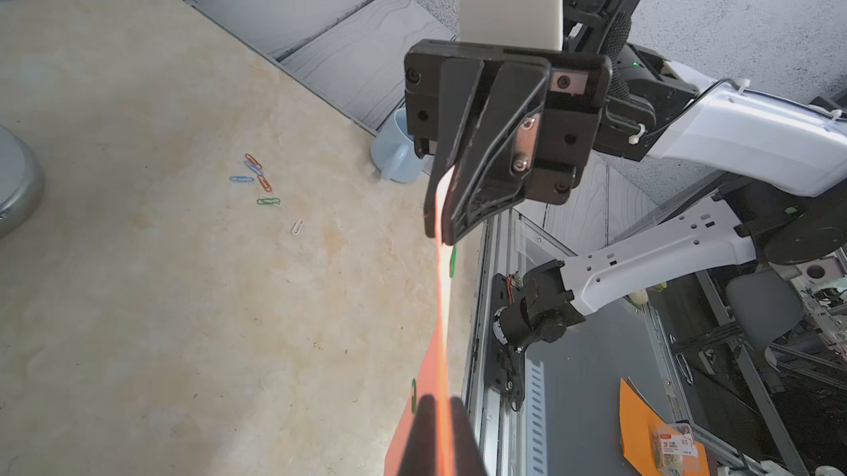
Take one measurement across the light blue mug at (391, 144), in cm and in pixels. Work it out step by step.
True size ~ 10.6 cm
Edge pixels: (384, 122), (404, 182)
Size in pixels = sqrt((404 - 384)**2 + (182 - 122)**2) = 63 px
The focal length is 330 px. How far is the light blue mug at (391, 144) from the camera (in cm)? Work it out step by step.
Depth = focal length * true size / size in pixels = 330 * 10.6 / 63 = 55.5 cm
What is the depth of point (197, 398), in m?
0.296
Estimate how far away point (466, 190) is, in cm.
12.4
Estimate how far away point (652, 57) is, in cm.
25.7
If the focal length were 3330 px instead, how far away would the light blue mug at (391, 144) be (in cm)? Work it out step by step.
Depth = focal length * true size / size in pixels = 3330 * 10.6 / 63 = 560.3 cm
